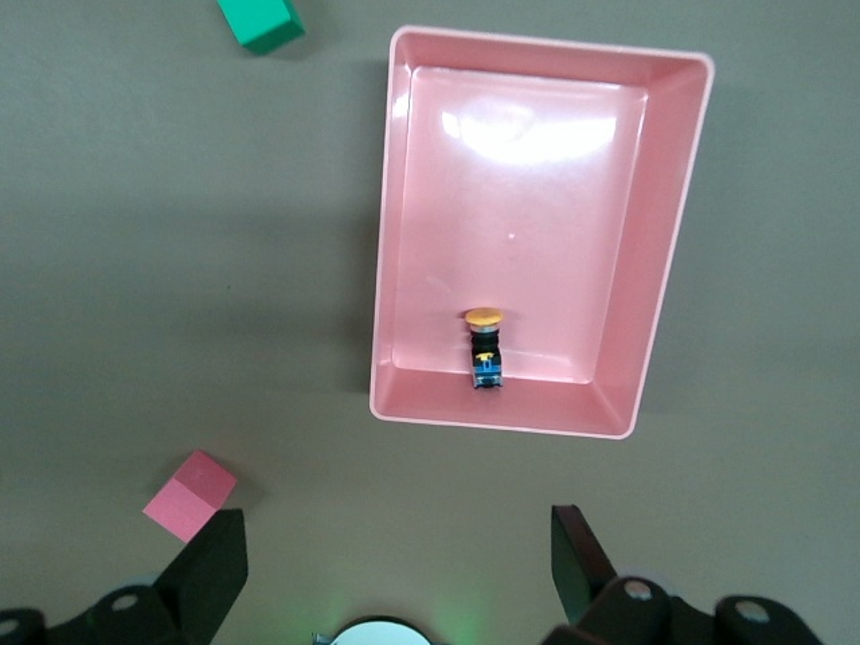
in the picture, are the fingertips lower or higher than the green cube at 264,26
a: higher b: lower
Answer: b
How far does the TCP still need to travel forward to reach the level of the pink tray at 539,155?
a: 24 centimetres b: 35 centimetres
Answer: b
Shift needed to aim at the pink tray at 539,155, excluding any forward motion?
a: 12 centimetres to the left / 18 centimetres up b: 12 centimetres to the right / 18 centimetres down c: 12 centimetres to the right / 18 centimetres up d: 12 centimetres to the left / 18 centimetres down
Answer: c
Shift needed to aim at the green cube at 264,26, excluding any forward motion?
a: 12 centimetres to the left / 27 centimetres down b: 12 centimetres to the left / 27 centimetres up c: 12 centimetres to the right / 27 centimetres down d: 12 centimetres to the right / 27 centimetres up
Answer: b
